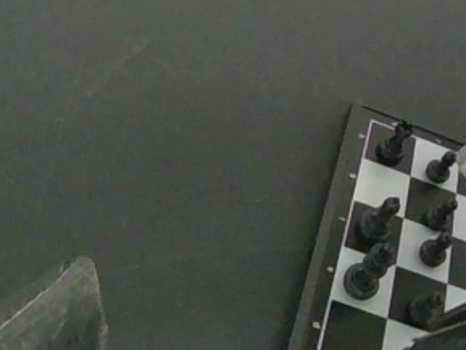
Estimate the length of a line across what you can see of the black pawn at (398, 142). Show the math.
True span ≈ 2.8 cm
Endpoints: (379, 162), (411, 130)
Span in pixels = √((411 - 379)² + (162 - 130)²) = 45 px
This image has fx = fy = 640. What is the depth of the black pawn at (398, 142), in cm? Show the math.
Distance from the camera = focal length × true span / span in pixels = 640 × 2.8 / 45 = 39.8 cm
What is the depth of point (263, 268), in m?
0.345
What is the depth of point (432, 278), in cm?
35.4
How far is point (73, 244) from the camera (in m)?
0.322
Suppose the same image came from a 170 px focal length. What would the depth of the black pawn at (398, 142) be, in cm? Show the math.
Distance from the camera = focal length × true span / span in pixels = 170 × 2.8 / 45 = 10.6 cm
